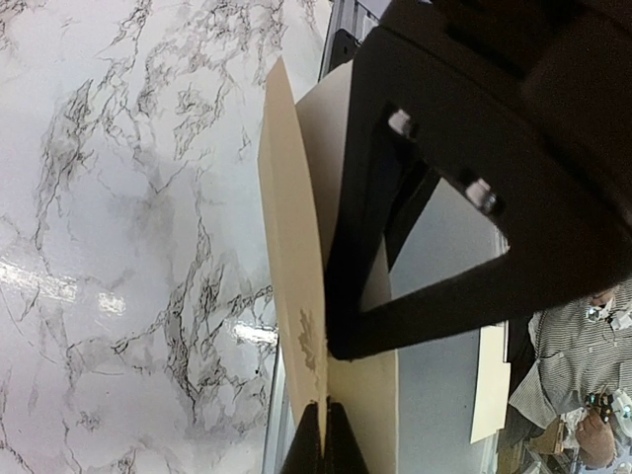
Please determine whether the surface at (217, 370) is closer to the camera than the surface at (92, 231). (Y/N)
N
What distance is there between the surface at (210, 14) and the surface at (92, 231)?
24.4 cm
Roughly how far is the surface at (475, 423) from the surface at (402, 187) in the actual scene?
58.0 cm
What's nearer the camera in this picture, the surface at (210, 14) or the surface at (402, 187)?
the surface at (402, 187)
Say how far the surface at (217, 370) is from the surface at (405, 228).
20.5 cm
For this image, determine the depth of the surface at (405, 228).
9.4 cm
